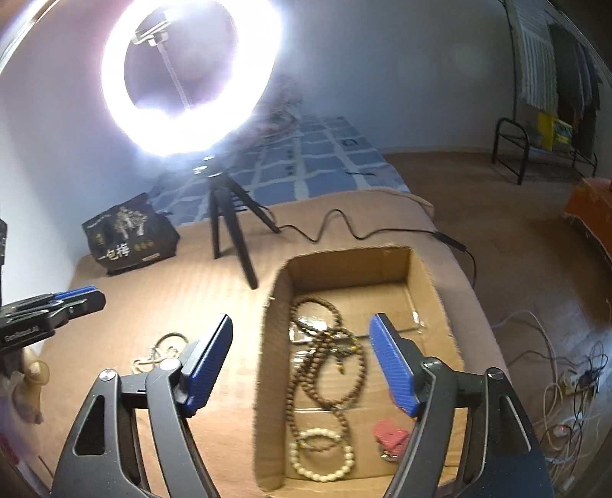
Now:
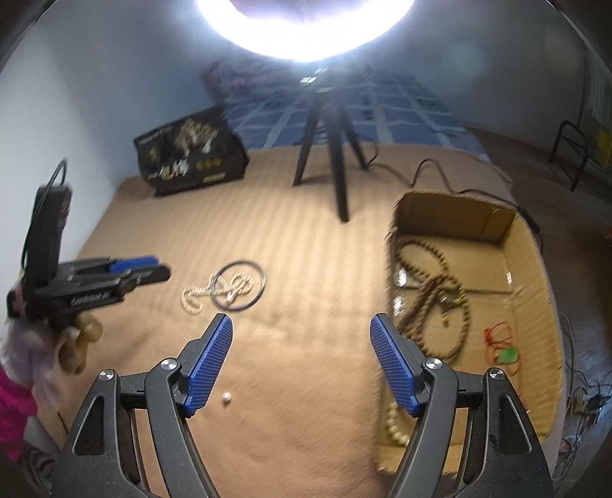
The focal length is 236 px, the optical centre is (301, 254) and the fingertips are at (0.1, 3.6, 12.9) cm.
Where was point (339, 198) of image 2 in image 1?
[245, 268]
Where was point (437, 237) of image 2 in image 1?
[333, 290]
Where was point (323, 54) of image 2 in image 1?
[207, 142]
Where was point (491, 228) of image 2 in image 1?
[389, 269]
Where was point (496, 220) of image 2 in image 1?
[391, 261]
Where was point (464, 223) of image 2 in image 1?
[358, 272]
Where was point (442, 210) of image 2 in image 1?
[331, 265]
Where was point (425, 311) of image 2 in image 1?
[318, 362]
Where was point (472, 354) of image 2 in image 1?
[372, 395]
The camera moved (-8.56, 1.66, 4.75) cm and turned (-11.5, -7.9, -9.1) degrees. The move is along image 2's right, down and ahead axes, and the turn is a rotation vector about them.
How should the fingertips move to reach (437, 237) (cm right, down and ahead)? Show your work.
Same point in image 1: (333, 290)
Lens distortion: too large to triangulate
Depth by eye ~ 25.7 cm
Right of the camera ~ 16.9 cm
Down from the camera ~ -2.1 cm
From the fingertips = (right, down, depth) - fingertips = (16.9, -2.1, 25.7) - (0.1, 3.6, 12.9) = (16.8, -5.7, 12.8) cm
If I closed now, would that point be between the fingertips? no
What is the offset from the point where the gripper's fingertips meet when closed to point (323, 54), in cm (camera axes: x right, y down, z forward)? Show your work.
Same point in image 1: (207, 142)
Lens distortion: too large to triangulate
Depth by eye ~ 19.2 cm
Right of the camera ~ 2.5 cm
Down from the camera ~ -22.3 cm
From the fingertips = (right, down, depth) - fingertips = (2.5, -22.3, 19.2) - (0.1, 3.6, 12.9) = (2.4, -25.9, 6.3) cm
If I closed now, would that point be between the fingertips? no
